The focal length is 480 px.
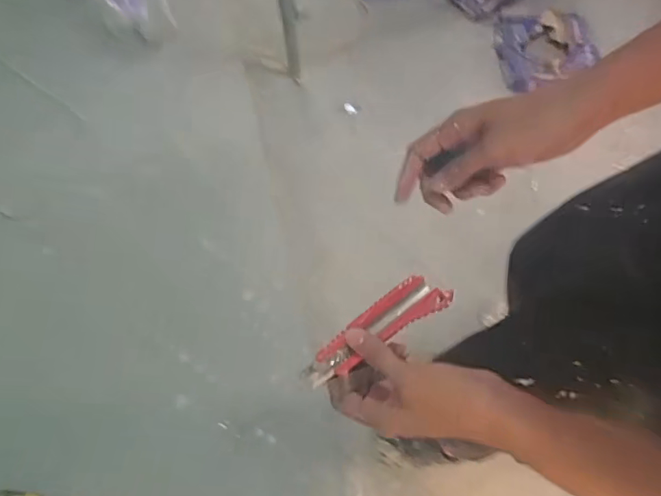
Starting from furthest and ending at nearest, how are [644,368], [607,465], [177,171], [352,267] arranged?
[177,171], [352,267], [644,368], [607,465]

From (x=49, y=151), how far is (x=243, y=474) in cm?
109.3

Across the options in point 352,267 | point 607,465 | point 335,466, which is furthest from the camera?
point 352,267

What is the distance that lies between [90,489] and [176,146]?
0.970 metres

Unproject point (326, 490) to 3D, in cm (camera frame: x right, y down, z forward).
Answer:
(-1.0, 56.9, 113.5)

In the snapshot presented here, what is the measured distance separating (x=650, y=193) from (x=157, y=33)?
56.73 inches

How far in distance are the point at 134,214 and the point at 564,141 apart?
4.092ft

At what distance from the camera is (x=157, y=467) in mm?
1156

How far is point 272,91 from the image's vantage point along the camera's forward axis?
1541 millimetres

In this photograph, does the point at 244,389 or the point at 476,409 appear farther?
the point at 244,389

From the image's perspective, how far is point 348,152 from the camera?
4.835 feet

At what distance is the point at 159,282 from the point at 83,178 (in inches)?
16.61

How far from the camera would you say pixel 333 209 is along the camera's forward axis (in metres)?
1.434

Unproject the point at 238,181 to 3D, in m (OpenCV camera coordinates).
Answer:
(-0.281, -0.204, 1.476)

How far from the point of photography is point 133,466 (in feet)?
3.807

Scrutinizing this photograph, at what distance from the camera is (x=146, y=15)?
1455 millimetres

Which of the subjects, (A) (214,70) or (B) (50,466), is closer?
(B) (50,466)

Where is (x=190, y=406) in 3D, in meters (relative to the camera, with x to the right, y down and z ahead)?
(-0.347, 0.394, 1.198)

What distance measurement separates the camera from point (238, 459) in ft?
3.806

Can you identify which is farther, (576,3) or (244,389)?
(576,3)

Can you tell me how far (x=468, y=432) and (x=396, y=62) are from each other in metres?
1.416

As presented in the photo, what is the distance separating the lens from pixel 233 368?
1214mm

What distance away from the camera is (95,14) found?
1.460 metres
